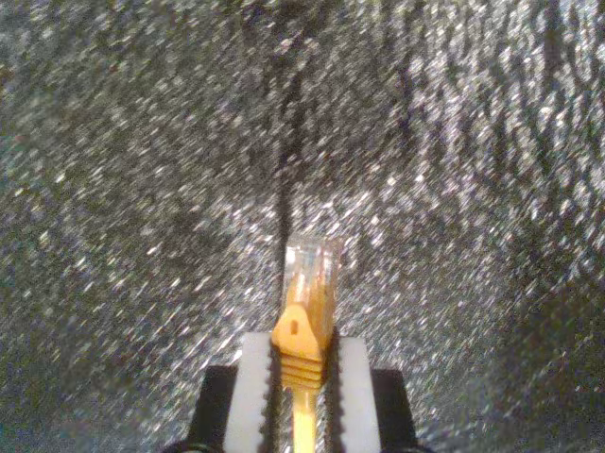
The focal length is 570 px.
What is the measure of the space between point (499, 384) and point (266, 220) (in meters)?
0.142

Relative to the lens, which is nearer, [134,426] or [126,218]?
[126,218]

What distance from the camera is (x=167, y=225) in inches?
9.45

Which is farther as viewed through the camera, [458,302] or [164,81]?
[458,302]

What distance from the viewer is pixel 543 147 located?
24.1cm

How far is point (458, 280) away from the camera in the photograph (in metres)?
0.263

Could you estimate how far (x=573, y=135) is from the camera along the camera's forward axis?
9.45 inches

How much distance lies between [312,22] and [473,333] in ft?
0.520

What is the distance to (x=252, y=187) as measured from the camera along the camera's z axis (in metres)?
0.238

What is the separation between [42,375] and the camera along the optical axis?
25.9 cm

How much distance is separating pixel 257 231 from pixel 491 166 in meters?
0.102

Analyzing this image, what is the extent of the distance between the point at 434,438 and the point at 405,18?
199 mm

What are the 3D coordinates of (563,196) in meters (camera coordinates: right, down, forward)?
(0.110, -0.012, 0.251)

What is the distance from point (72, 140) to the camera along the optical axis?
224mm

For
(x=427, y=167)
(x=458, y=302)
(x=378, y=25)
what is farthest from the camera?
(x=458, y=302)

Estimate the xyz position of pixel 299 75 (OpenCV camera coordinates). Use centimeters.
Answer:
(-0.4, -5.8, 22.2)

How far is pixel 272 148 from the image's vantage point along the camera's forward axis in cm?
23.2
